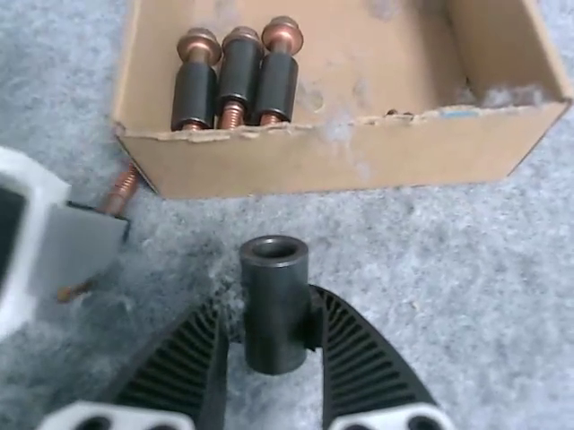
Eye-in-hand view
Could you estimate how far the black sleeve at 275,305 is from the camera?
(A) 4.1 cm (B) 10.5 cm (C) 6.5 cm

(B) 10.5 cm

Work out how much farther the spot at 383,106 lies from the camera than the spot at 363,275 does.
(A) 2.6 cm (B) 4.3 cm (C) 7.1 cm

(B) 4.3 cm

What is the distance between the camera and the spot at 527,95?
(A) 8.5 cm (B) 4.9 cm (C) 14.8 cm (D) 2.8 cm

(C) 14.8 cm

